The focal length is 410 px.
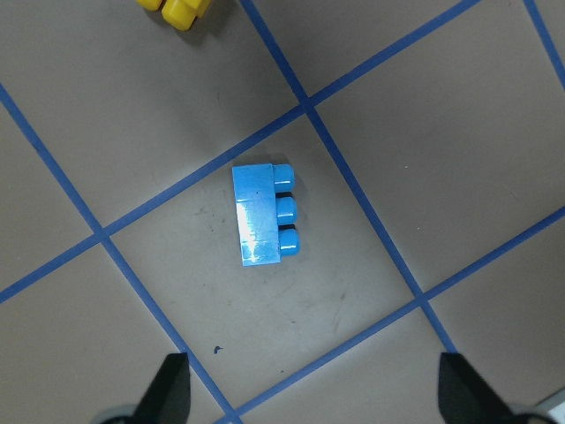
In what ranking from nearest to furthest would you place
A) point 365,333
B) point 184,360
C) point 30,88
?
point 184,360, point 30,88, point 365,333

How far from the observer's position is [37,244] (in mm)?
405

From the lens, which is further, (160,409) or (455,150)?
(455,150)

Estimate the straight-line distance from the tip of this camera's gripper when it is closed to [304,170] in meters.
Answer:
0.271

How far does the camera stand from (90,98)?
38.7 cm

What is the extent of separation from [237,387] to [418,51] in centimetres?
39.3

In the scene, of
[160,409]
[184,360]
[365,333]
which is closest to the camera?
[160,409]

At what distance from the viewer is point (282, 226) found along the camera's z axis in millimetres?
416

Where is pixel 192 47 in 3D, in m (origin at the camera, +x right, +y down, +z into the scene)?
(-0.087, -0.157, 0.387)

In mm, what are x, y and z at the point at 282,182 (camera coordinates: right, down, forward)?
(-2, -29, 384)

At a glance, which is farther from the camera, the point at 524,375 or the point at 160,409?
the point at 524,375

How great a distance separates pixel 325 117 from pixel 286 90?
46mm

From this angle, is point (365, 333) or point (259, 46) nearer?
point (259, 46)

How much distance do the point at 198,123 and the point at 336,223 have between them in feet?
0.560

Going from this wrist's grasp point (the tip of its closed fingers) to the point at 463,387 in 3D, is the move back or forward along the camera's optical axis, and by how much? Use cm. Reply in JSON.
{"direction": "back", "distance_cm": 3.6}

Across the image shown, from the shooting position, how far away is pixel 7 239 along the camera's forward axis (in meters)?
0.402

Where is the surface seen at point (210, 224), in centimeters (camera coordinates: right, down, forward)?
(-7.5, 1.1, 41.4)

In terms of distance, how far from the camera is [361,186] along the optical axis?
1.373ft

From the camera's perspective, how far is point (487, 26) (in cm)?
40.2

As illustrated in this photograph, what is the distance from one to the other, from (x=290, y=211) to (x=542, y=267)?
0.943 feet

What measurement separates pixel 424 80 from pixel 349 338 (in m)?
0.278

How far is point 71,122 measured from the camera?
0.390m

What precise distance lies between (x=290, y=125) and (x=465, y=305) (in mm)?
270

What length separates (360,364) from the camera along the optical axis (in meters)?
0.448

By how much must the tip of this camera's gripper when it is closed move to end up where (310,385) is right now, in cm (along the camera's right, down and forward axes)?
(1.5, 13.1, 28.8)

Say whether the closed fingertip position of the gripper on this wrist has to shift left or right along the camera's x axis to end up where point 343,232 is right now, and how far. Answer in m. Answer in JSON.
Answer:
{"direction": "right", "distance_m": 0.049}

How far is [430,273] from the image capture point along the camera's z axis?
0.437 metres
